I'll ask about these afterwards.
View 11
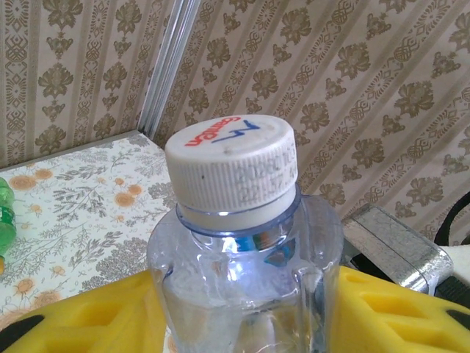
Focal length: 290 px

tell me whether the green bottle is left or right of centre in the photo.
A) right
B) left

B) left

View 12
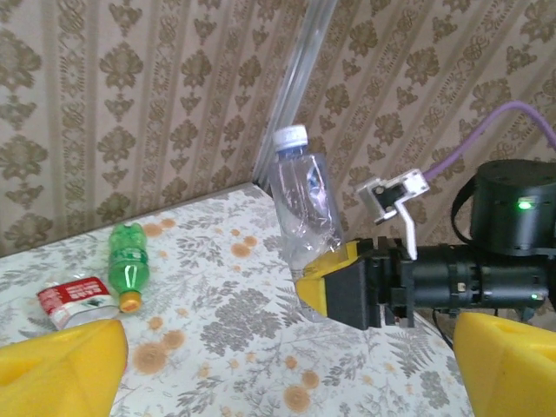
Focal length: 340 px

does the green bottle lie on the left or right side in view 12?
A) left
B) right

A) left

